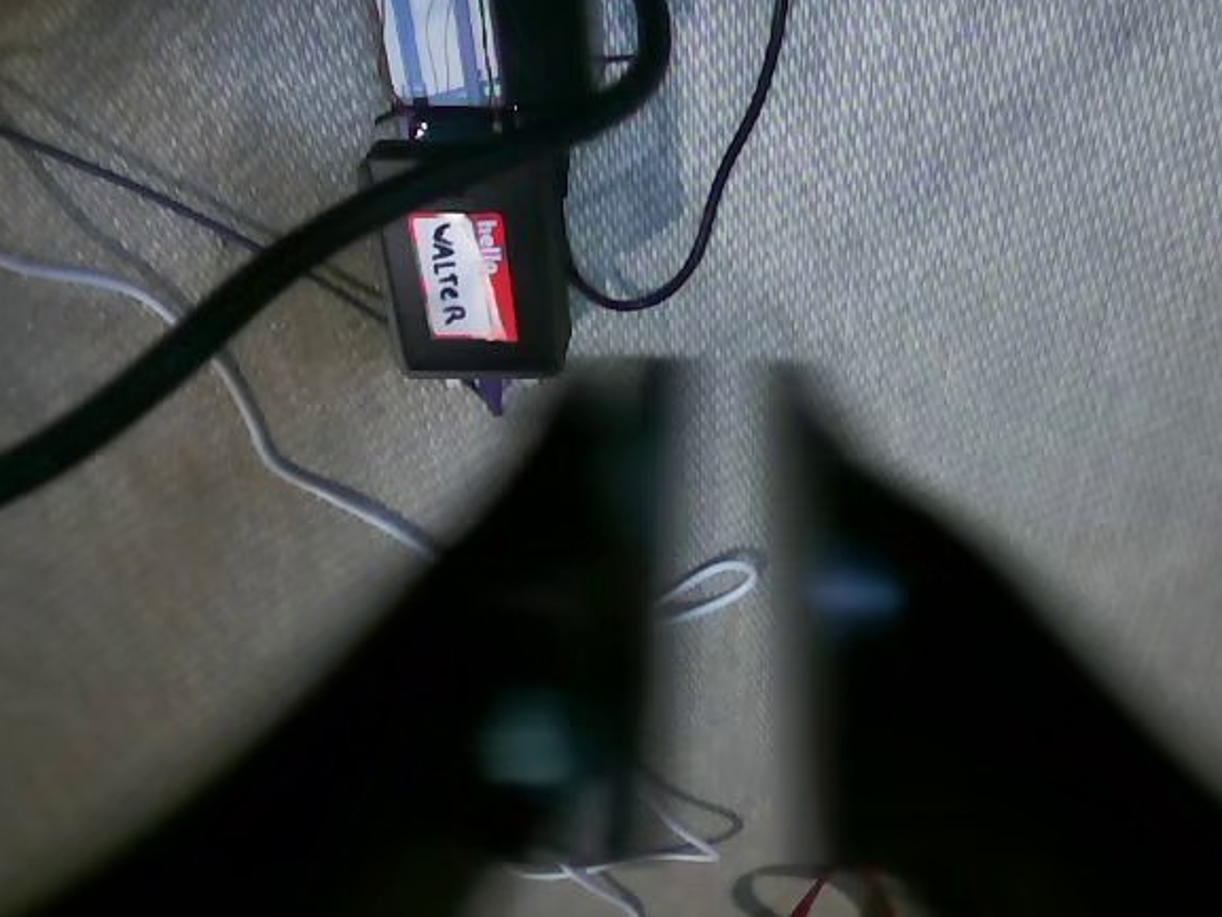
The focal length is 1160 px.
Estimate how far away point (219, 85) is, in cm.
64.0
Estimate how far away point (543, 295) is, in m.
0.633
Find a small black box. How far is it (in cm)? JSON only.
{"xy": [475, 246], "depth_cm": 60.6}
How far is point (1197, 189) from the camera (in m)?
0.679
